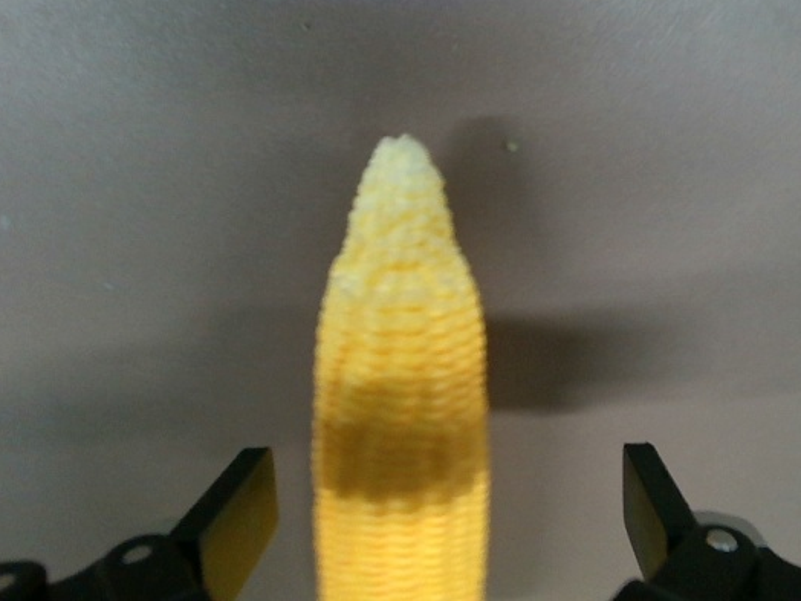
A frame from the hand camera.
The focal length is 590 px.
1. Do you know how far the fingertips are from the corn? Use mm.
37
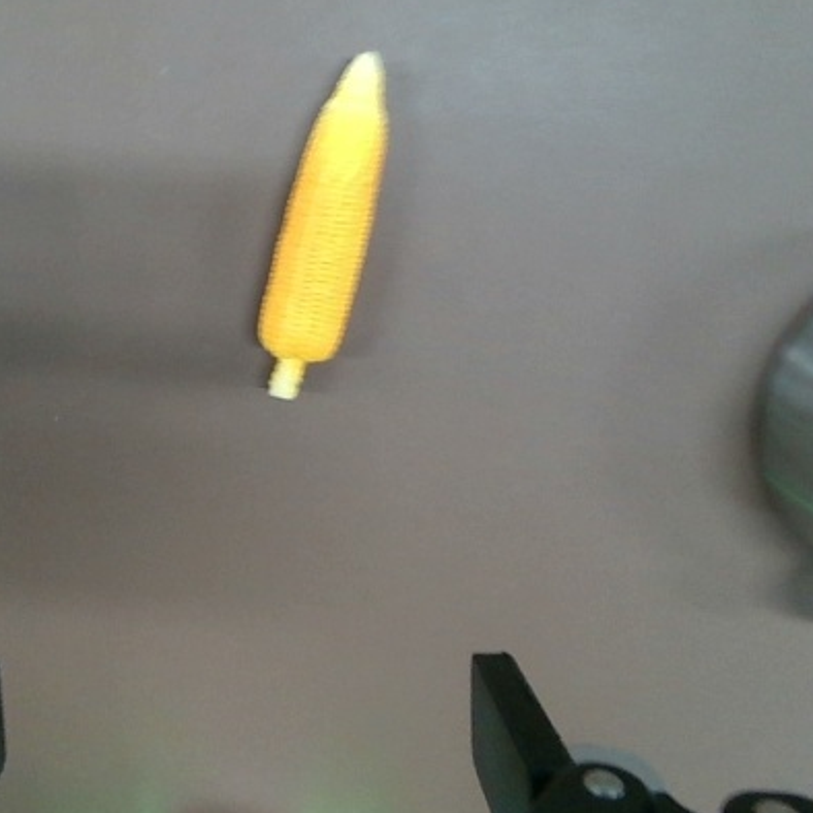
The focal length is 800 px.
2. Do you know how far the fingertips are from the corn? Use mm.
336
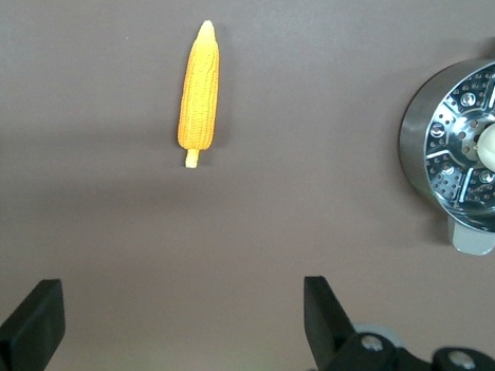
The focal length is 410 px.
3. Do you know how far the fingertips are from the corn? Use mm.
423
